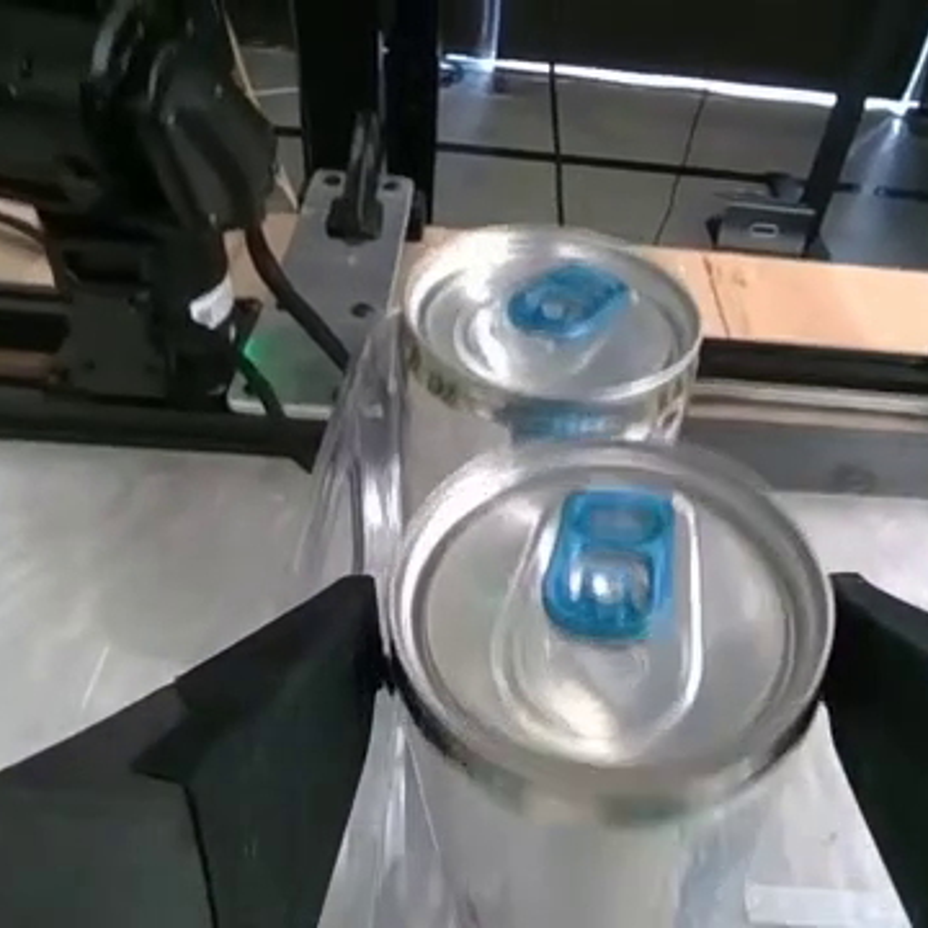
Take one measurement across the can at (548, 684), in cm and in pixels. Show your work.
Actual size: about 4.5 cm
Opposite edges: (398, 684), (818, 684)
Apparent size = 818 - 398 = 420 px
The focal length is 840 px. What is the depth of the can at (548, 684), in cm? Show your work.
Depth = focal length * actual size / apparent size = 840 * 4.5 / 420 = 9.0 cm
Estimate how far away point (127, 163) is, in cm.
22.7
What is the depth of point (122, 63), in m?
0.21
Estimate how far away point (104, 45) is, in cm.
20.8
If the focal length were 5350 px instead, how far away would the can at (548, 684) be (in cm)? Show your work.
Depth = focal length * actual size / apparent size = 5350 * 4.5 / 420 = 57.3 cm
